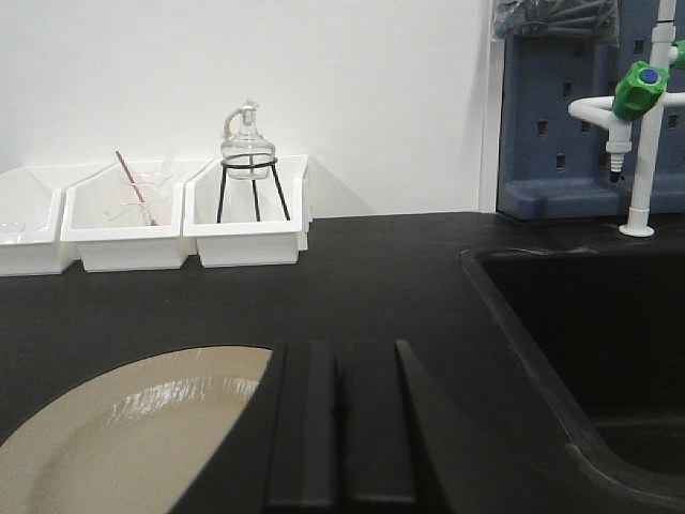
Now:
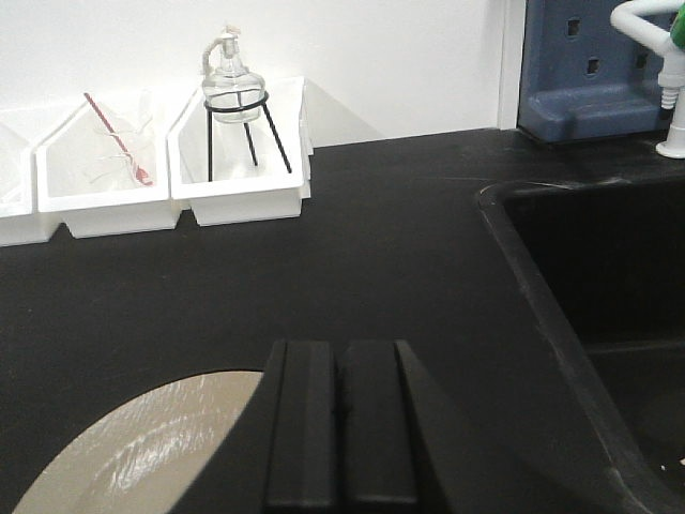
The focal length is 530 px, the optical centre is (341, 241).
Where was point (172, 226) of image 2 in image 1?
[178, 266]
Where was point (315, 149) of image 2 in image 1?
[315, 219]
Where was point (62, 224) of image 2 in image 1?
[77, 260]
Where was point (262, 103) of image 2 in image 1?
[271, 164]
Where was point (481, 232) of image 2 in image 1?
[460, 280]
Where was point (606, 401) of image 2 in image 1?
[567, 396]
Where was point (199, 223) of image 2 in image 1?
[203, 264]
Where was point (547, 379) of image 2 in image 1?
[514, 381]
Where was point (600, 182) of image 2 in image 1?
[570, 251]
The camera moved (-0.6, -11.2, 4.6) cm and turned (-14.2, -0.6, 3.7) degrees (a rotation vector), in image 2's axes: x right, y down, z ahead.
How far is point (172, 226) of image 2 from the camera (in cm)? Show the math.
In image 1: (178, 266)
Lens distortion: small
Corrected for the turn = (178, 266) rotated by (14.2, 0.6, -3.7) degrees = (179, 144)
Shift in y = 144 - 226 = -82 px
Pixels from centre = 144 - 241 = -97 px
Depth = (focal length × move down - pixels from centre × move ahead) / shift = (530 × (-11.2) - (-97) × 4.6) / (-82) = (-5936 - (-446.2)) / (-82) = -5489.8 / (-82) = 66.9 cm
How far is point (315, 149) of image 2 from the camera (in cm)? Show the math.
In image 1: (315, 219)
Lens distortion: small
Corrected for the turn = (315, 219) rotated by (14.2, 0.6, -3.7) degrees = (314, 85)
Shift in y = 85 - 149 = -64 px
Pixels from centre = 85 - 241 = -156 px
Depth = (focal length × move down - pixels from centre × move ahead) / shift = (530 × (-11.2) - (-156) × 4.6) / (-64) = (-5936 - (-717.6)) / (-64) = -5218.4 / (-64) = 81.5 cm
